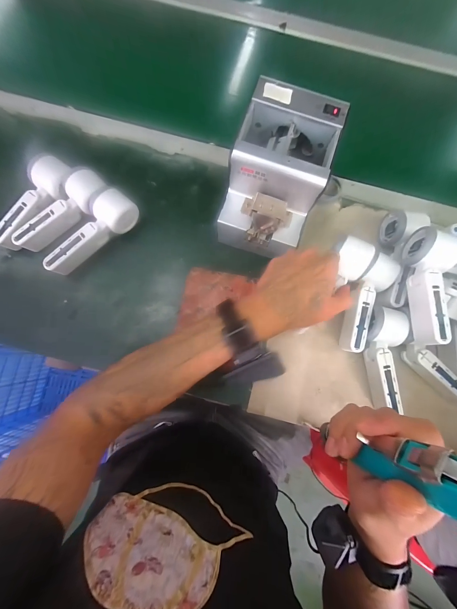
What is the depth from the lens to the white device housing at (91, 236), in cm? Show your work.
Opposite edges: (127, 196), (60, 274)
Actual size across the line of sight: about 16.6 cm
Apparent size = sqrt((127 - 60)^2 + (274 - 196)^2) = 103 px
Focal length: about 240 px
Distance from the camera = focal length * actual size / apparent size = 240 * 16.6 / 103 = 38.7 cm
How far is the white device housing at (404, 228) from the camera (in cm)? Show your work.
Opposite edges: (379, 244), (425, 214)
Actual size across the line of sight: about 9.4 cm
Apparent size = sqrt((425 - 379)^2 + (244 - 214)^2) = 55 px
Distance from the camera = focal length * actual size / apparent size = 240 * 9.4 / 55 = 41.0 cm
